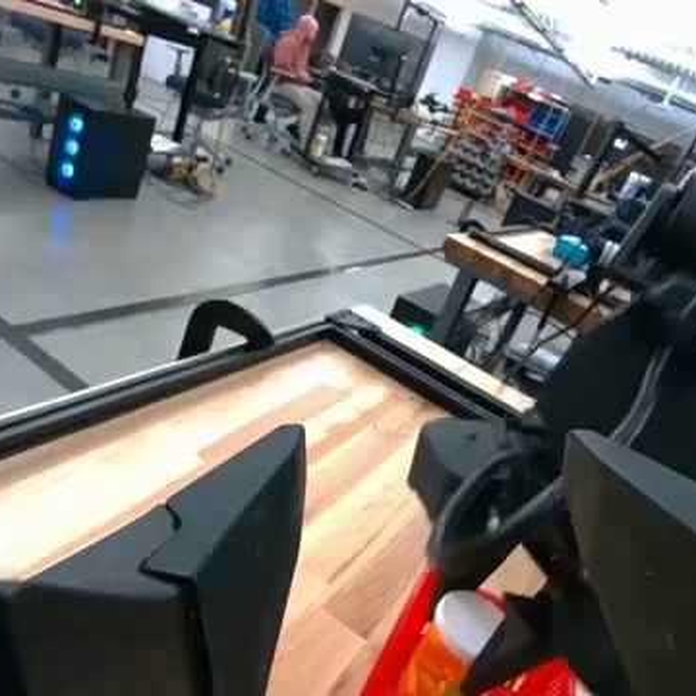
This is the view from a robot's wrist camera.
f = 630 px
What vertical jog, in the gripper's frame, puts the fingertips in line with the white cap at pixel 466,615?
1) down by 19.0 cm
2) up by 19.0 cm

1

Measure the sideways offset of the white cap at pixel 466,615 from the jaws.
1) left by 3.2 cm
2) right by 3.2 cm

2

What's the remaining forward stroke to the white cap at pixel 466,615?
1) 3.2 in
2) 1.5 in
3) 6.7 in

3

